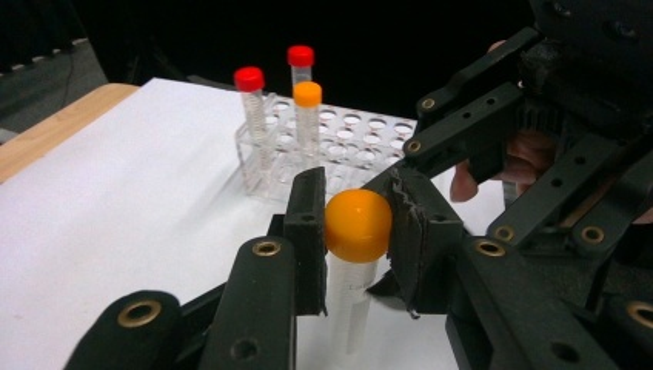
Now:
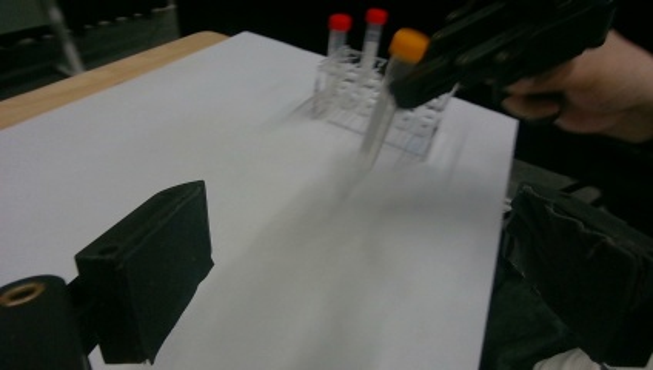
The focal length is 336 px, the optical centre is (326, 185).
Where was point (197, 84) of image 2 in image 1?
[91, 173]
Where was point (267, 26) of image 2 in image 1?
[197, 46]
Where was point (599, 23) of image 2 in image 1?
moved
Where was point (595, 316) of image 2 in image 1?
on the gripper
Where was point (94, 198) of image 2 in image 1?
out of view
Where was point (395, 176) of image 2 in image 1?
hidden
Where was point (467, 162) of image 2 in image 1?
hidden
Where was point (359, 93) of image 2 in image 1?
[299, 155]
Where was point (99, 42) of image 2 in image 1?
[16, 90]
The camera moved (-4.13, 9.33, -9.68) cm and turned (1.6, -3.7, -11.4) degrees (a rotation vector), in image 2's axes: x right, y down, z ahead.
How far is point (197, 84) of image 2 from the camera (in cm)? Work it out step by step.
Match in image 1: (91, 173)
Lens distortion: small
Without the rotation = (91, 173) rotated by (-1.6, 3.7, 11.4) degrees = (128, 141)
Disparity in x = 128 - 197 = -69 px
Pixels from centre = 128 - 326 = -198 px
Depth = (focal length * move right - pixels from centre * move ahead) / disparity = (336 * (-4.13) - (-198) * (-9.68)) / (-69) = (-1387.68 - 1916.64) / (-69) = -3304.32 / (-69) = 47.9 cm
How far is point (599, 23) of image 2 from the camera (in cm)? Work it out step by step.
Match in image 1: it moved, so can't triangulate
Depth by eye: about 18.8 cm
